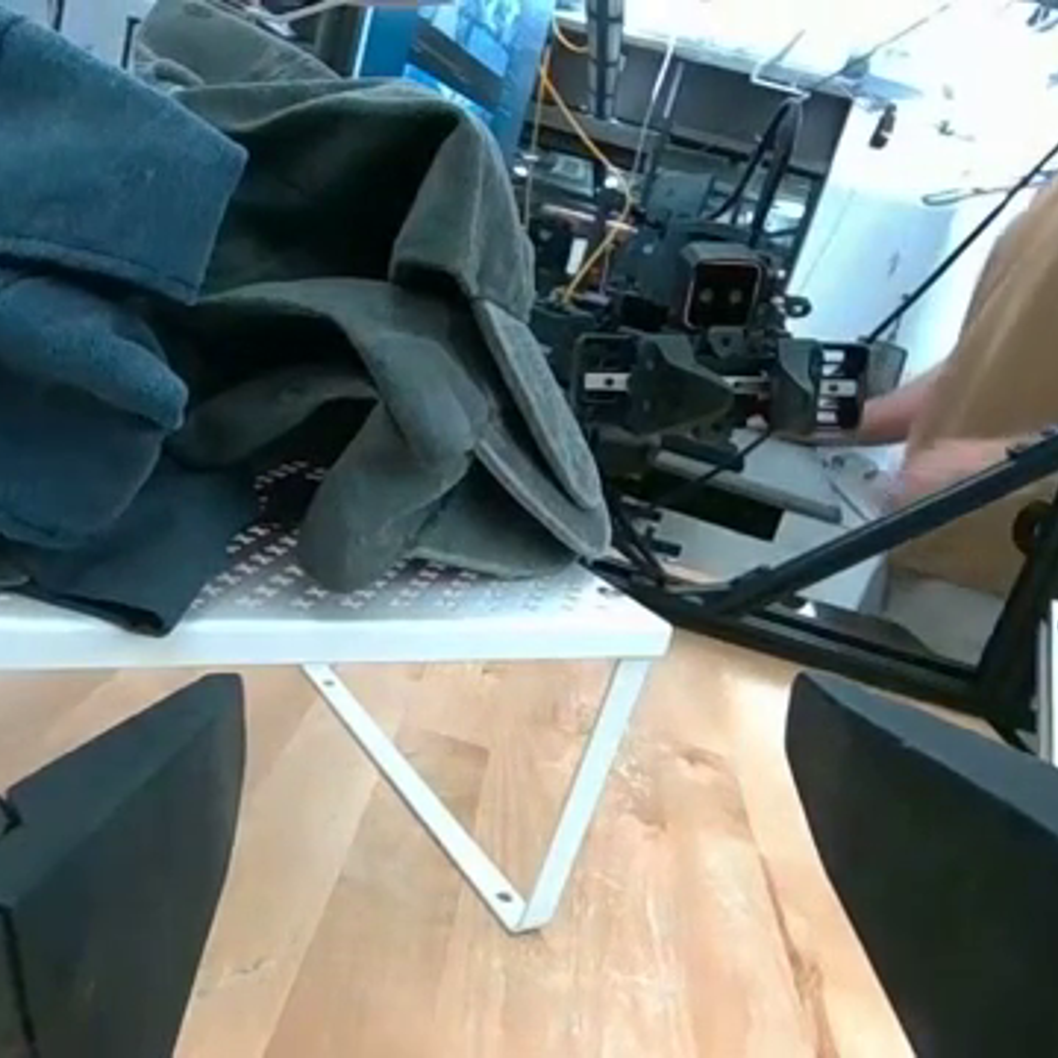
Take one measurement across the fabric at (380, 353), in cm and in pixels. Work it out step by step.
Real span ≈ 12.6 cm
Endpoints: (358, 83), (397, 560)
Span in the image = √((397 - 358)² + (560 - 83)²) = 479 px
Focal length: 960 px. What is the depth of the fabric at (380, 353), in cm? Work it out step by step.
Depth = focal length × real span / span in the image = 960 × 12.6 / 479 = 25.3 cm
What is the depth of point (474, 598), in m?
0.31
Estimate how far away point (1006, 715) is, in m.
0.73
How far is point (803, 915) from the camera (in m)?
0.41
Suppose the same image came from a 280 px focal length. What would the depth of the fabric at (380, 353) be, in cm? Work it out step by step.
Depth = focal length × real span / span in the image = 280 × 12.6 / 479 = 7.4 cm
